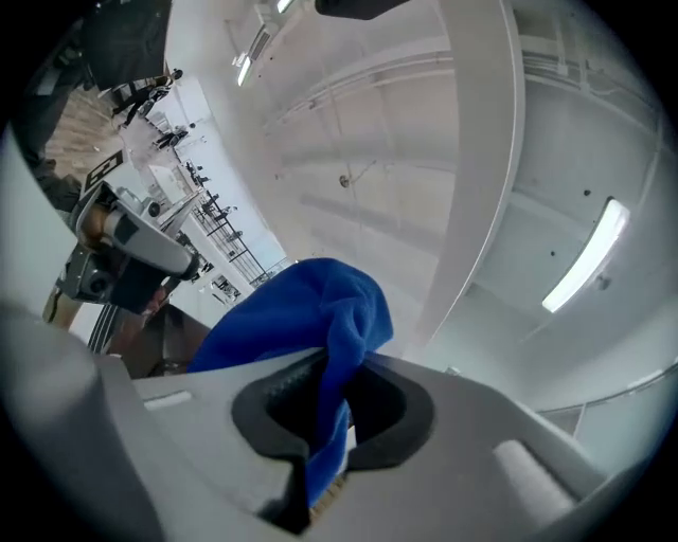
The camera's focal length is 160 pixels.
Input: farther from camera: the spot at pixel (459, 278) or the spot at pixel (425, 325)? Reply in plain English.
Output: Of the spot at pixel (459, 278) and the spot at pixel (425, 325), the more distant from the viewpoint is the spot at pixel (425, 325).
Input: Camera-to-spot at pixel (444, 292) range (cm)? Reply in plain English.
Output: The spot at pixel (444, 292) is at a depth of 102.1 centimetres.
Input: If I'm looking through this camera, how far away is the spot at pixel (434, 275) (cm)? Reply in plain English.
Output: The spot at pixel (434, 275) lies at roughly 102.0 centimetres from the camera.
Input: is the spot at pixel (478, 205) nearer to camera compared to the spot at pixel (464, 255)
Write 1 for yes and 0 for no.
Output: 1
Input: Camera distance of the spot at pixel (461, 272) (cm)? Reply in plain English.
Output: Measured from the camera, the spot at pixel (461, 272) is 81.7 centimetres away.
